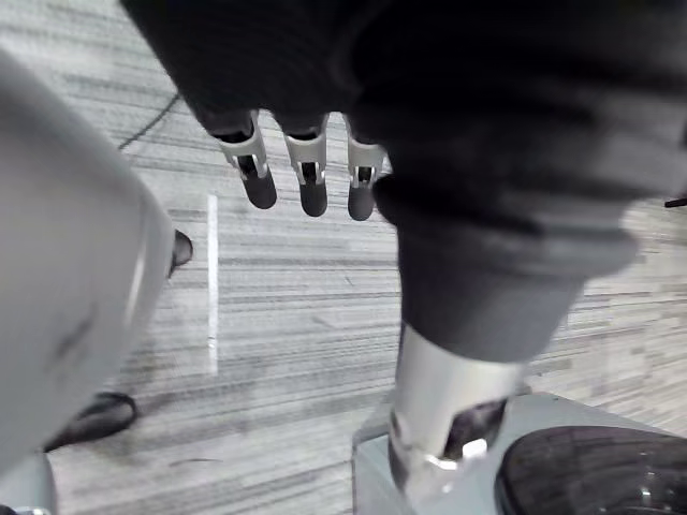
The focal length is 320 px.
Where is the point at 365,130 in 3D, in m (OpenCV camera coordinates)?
(0.003, -0.027, 0.063)

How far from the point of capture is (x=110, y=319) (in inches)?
5.78

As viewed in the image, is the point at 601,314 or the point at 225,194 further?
the point at 601,314

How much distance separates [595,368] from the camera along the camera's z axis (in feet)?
3.29

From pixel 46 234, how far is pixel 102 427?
1.780ft

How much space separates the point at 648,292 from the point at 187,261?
1455mm

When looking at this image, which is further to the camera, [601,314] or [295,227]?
[601,314]

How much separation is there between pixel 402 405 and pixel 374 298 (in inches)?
24.40

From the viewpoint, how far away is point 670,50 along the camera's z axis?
0.04m

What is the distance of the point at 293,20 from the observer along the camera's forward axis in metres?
0.05

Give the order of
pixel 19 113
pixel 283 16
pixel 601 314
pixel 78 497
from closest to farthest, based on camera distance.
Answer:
pixel 283 16 < pixel 19 113 < pixel 78 497 < pixel 601 314

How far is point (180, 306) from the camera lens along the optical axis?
54.9cm

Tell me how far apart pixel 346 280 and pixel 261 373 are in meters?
0.24

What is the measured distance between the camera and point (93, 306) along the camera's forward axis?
0.443ft

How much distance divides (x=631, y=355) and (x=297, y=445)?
3.761ft

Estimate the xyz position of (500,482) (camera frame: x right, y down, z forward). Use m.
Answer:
(0.229, 0.327, 0.497)

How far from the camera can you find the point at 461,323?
0.06 metres

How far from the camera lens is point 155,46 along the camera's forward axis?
6.4 cm

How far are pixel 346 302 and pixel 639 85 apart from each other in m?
0.64

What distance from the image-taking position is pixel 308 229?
645 millimetres

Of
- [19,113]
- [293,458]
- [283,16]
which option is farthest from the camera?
[293,458]

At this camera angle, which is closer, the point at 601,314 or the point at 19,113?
the point at 19,113

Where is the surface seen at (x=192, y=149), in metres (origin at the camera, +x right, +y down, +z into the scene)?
(-0.274, -0.205, 0.561)
